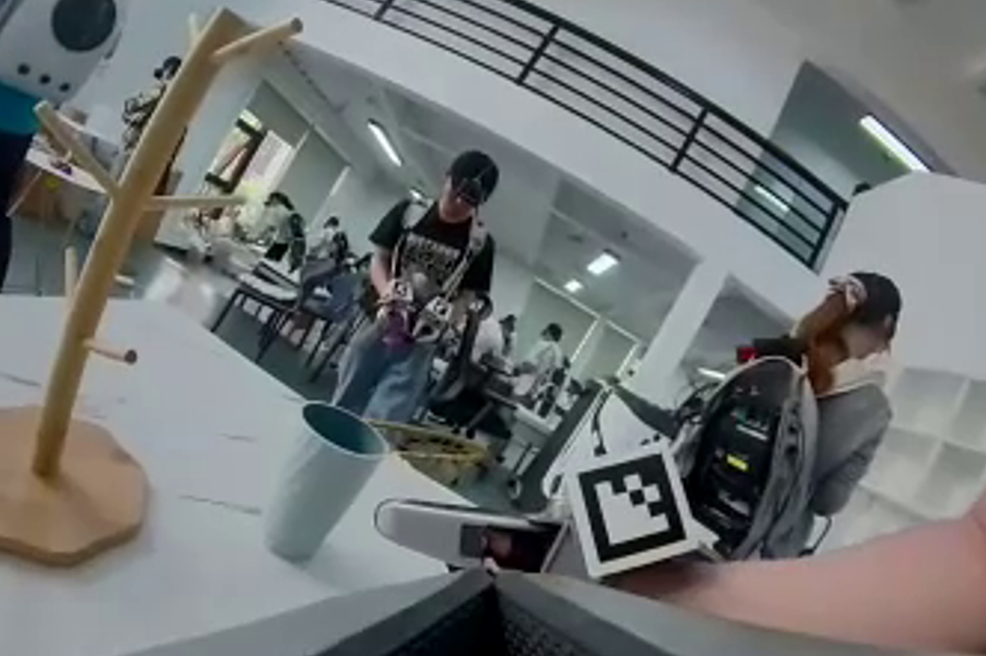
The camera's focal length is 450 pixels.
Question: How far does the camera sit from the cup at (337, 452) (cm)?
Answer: 33.0

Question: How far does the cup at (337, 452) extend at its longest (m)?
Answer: 0.133

